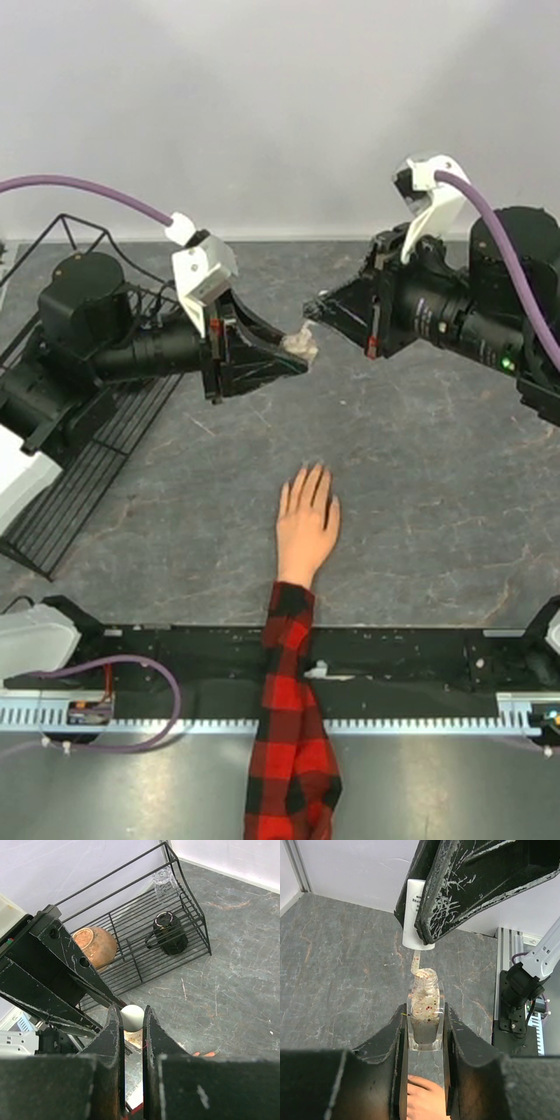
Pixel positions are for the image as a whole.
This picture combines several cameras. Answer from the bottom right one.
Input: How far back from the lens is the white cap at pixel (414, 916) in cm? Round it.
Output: 10
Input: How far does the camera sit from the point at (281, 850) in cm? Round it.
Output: 74
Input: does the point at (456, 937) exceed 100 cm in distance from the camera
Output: no
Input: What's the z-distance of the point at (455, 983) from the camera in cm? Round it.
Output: 65
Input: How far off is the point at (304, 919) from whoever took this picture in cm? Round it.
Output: 75
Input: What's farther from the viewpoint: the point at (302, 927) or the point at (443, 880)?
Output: point at (302, 927)
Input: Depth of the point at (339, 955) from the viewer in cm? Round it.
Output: 67
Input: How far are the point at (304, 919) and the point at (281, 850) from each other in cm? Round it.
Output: 22
